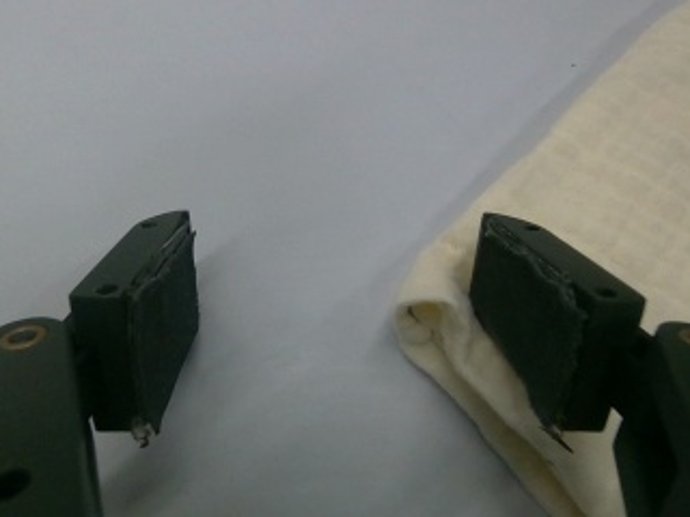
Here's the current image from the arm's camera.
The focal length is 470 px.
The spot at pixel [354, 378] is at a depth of 101 mm.
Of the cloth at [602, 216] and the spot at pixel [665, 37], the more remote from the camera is the spot at pixel [665, 37].
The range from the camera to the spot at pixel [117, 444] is 88 mm.
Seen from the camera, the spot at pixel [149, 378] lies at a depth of 70 mm.
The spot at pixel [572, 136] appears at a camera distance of 140 mm.
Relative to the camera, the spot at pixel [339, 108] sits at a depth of 135 mm.
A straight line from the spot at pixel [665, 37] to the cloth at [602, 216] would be 83 mm long.
